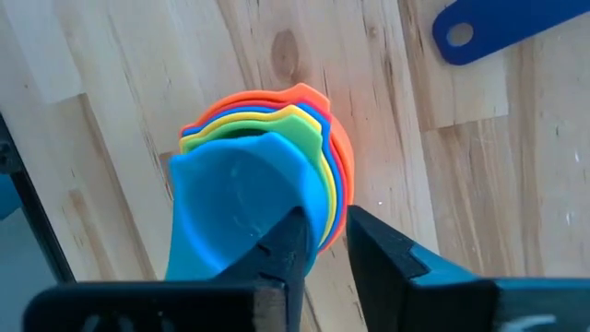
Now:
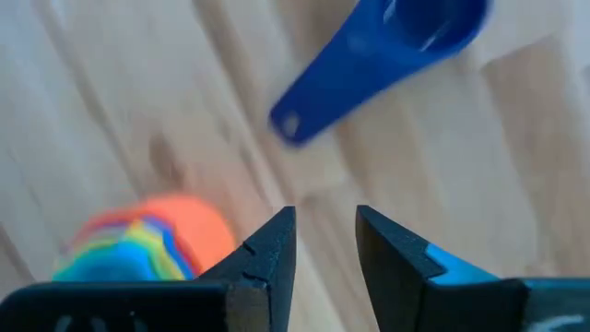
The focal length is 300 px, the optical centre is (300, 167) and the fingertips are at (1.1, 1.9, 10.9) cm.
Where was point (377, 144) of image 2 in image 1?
[565, 72]
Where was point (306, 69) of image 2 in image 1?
out of view
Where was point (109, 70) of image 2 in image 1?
out of view
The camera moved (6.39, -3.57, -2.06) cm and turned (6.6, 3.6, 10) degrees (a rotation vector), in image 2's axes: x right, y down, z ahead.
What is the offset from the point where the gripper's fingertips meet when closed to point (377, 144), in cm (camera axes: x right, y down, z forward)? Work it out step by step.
Match in image 1: (565, 72)
Lens distortion: small
Corrected for the turn = (565, 72) rotated by (-6.6, -3.6, -10) degrees = (509, 73)
Disparity in x = 509 − 377 = 132 px
Pixels from centre = 509 − 300 = 209 px
Depth = (focal length × move right − pixels from centre × move ahead) ÷ disparity = (300 × 6.39 − 209 × (-2.06)) ÷ 132 = (1917 − (-430.54)) ÷ 132 = 2347.54 ÷ 132 = 17.8 cm
Right of the camera = (x − centre x) × depth ÷ focal length = (377 − 300) × 17.8 ÷ 300 = 4.6 cm
Down from the camera = (y − centre y) × depth ÷ focal length = (144 − 167) × 17.8 ÷ 300 = -1.4 cm
From the fingertips = (right, down, depth) − fingertips = (4.6, -1.4, 17.8) − (1.1, 1.9, 10.9) = (3.5, -3.3, 6.9) cm
Between the fingers? no
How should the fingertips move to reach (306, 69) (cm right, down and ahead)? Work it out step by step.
Match in image 1: out of view, so can't triangulate
Depth ≈ 15.9 cm
Right of the camera = (x − centre x) × depth ÷ focal length = (306 − 300) × 15.9 ÷ 300 = 0.3 cm
Down from the camera = (y − centre y) × depth ÷ focal length = (69 − 167) × 15.9 ÷ 300 = -5.2 cm
From the fingertips = (right, down, depth) − fingertips = (0.3, -5.2, 15.9) − (1.1, 1.9, 10.9) = (-0.8, -7.1, 5.0) cm
Between the fingers? no
